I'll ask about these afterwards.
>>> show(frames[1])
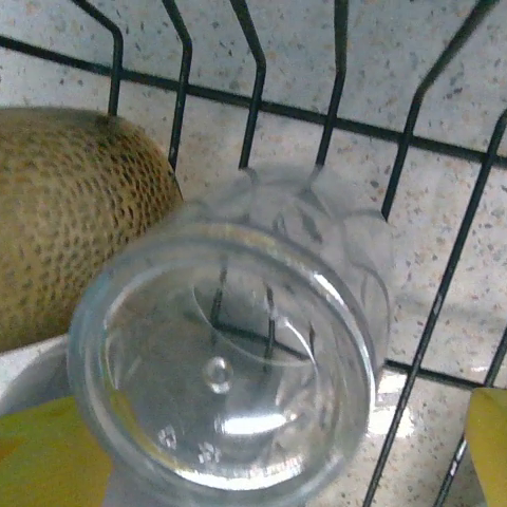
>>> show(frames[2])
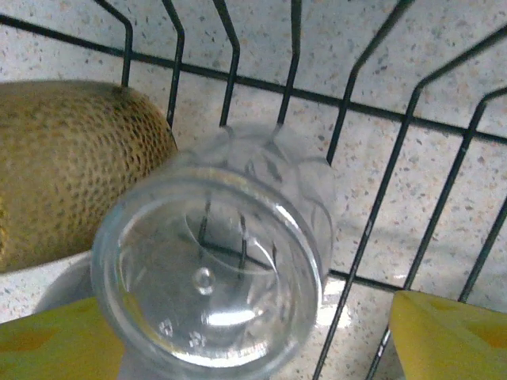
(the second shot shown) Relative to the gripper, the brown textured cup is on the left.
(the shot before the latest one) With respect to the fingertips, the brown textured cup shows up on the left side of the frame.
